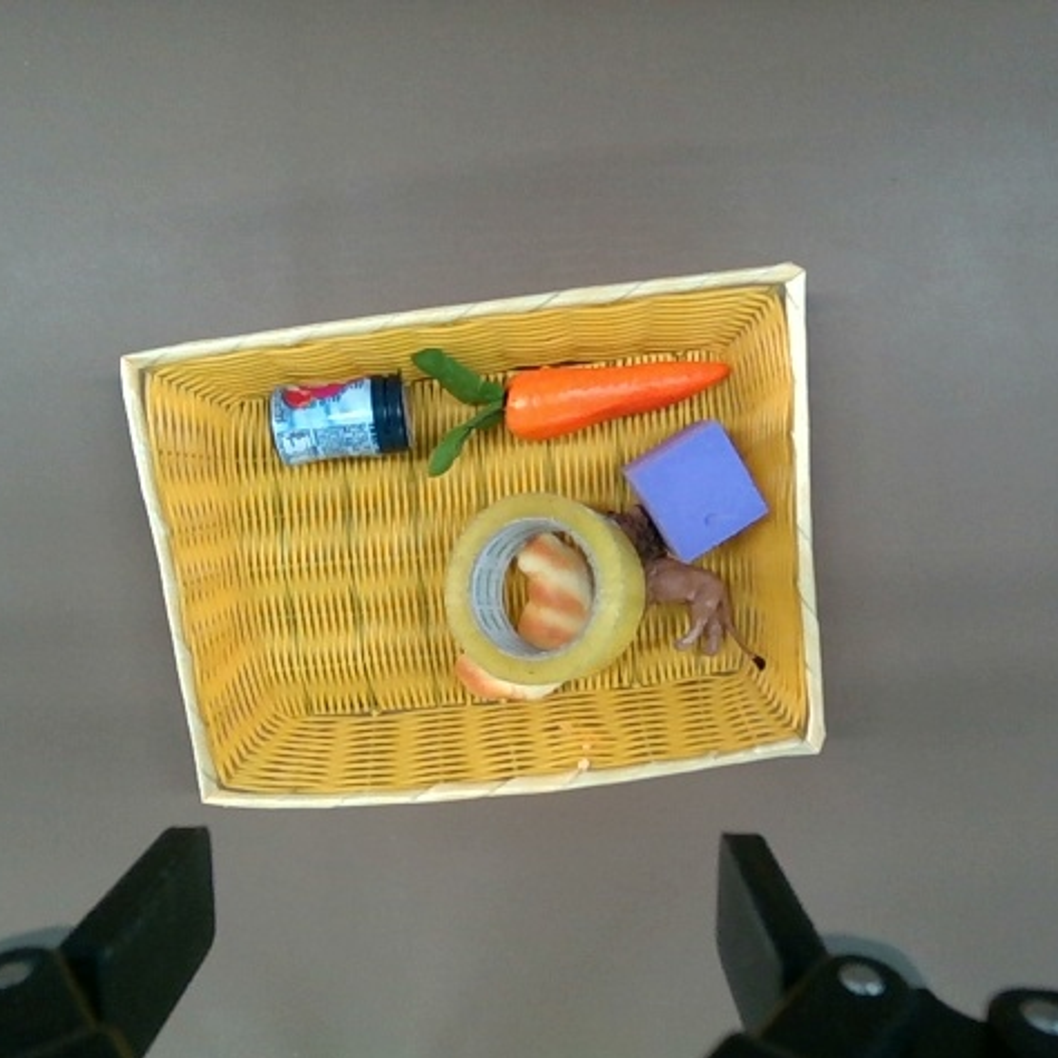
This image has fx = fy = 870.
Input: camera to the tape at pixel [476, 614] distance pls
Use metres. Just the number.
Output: 0.511
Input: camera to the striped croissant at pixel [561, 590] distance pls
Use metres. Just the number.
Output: 0.537
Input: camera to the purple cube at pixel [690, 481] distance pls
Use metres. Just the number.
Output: 0.502
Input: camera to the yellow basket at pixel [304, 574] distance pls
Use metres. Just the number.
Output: 0.569
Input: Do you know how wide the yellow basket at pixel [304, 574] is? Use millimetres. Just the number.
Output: 382
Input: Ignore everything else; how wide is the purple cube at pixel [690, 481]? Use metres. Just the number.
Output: 0.060
